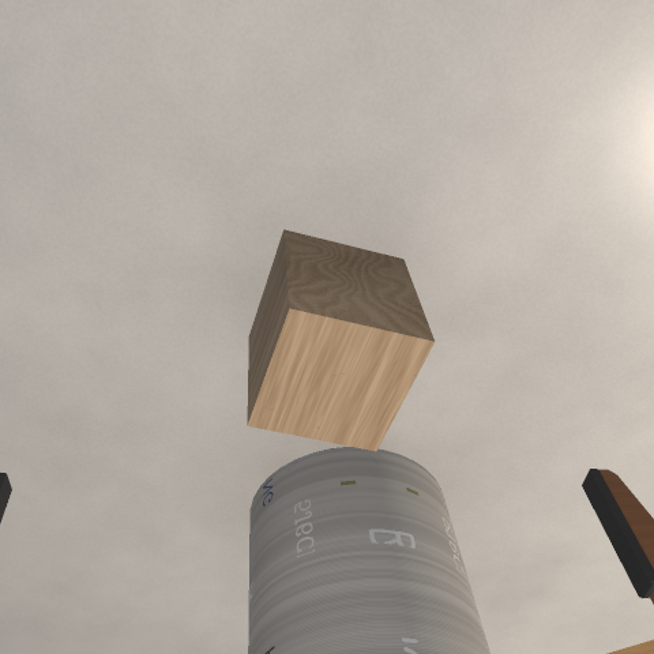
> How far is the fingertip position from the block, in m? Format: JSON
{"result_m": 0.034}
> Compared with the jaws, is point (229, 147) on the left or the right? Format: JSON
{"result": "left"}
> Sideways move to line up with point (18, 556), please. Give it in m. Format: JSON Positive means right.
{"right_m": -0.095}
